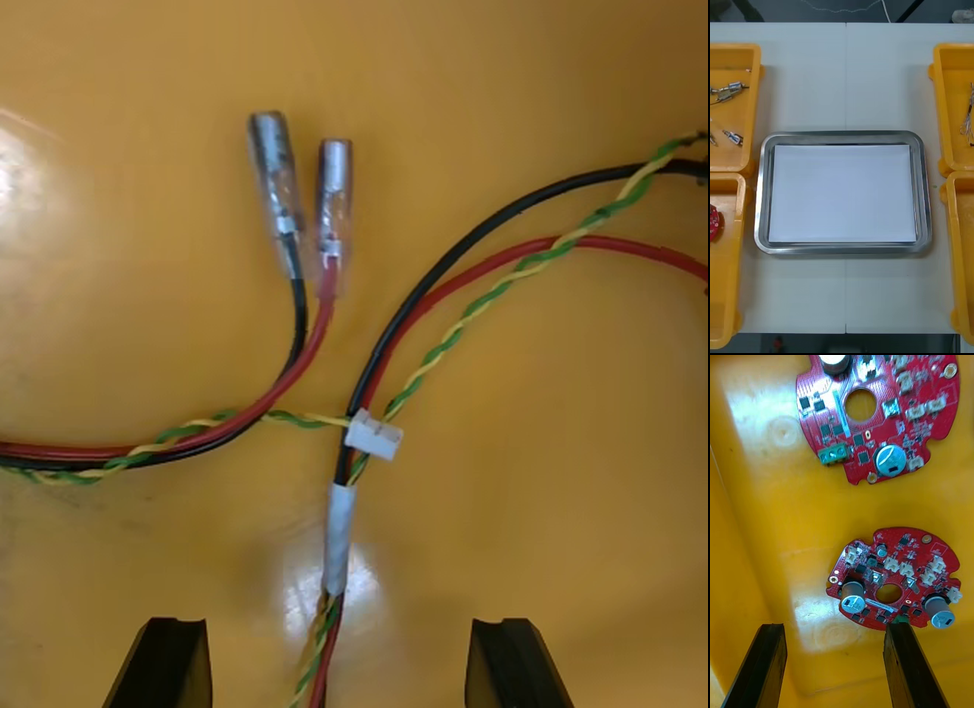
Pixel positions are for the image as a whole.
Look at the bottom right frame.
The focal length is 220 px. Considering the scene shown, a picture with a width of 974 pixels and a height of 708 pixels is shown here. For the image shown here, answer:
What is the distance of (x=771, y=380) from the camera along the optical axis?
126mm

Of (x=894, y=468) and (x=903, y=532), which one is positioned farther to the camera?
(x=903, y=532)

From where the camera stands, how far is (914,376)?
118mm

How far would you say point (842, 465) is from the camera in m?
0.143

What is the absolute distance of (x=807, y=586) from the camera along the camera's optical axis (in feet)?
0.558

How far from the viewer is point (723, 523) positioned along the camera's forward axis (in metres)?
0.138

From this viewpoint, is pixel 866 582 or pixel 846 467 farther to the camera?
pixel 866 582

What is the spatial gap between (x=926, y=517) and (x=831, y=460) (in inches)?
3.14

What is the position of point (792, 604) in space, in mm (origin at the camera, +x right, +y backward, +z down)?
(-38, -174, 57)

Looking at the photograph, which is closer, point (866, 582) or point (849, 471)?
point (849, 471)

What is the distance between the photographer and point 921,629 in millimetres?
190

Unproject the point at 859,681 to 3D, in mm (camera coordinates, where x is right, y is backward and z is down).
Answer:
(15, -200, 133)

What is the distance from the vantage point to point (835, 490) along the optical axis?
148 mm

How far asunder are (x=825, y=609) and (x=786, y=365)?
0.167 metres

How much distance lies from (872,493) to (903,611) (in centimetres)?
9.4

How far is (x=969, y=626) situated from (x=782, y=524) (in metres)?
0.175

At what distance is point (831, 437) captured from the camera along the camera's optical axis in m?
0.133

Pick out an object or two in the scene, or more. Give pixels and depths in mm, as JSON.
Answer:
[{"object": "circuit board", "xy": [893, 586], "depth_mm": 171}]
